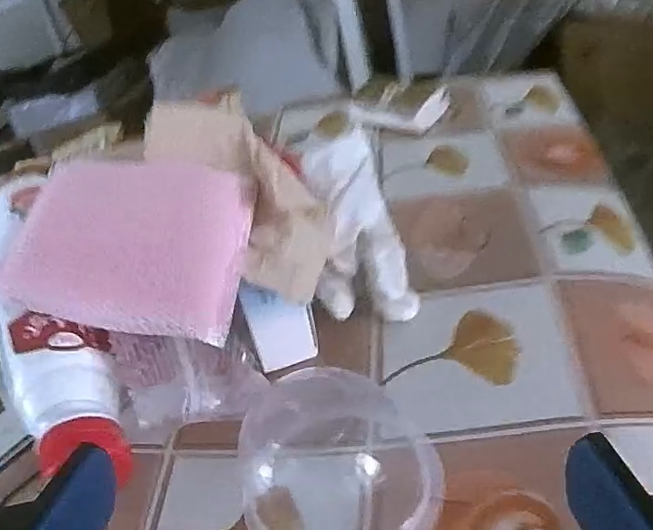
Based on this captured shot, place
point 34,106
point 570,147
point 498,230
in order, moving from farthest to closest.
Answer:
point 34,106, point 570,147, point 498,230

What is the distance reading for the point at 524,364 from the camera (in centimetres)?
25.5

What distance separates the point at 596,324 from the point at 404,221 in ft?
0.49

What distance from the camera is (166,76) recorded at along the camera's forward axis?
136.2 centimetres

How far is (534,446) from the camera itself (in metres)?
0.22

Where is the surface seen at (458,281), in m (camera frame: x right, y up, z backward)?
(0.075, -0.009, -0.312)

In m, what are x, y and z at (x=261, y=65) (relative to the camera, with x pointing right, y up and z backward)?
(-0.181, 0.552, -1.475)

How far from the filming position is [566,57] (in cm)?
127.7

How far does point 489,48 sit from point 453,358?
48.08 inches

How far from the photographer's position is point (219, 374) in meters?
0.26

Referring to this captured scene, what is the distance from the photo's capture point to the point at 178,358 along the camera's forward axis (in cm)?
24.0

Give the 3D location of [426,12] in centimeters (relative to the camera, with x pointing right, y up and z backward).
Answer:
(29.0, 74.9, -151.6)

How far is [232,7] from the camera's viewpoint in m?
1.43

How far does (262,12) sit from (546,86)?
1.13m

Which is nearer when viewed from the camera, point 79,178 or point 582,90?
point 79,178

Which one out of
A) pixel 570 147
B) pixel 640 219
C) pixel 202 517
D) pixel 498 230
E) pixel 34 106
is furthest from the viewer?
pixel 34 106

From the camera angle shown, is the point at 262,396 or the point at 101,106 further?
the point at 101,106

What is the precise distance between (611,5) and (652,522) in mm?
1511

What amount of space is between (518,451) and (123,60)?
57.10 inches

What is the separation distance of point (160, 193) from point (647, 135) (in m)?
1.40

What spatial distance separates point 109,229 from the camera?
0.762 ft

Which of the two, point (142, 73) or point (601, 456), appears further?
point (142, 73)

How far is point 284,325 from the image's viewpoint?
0.896 feet
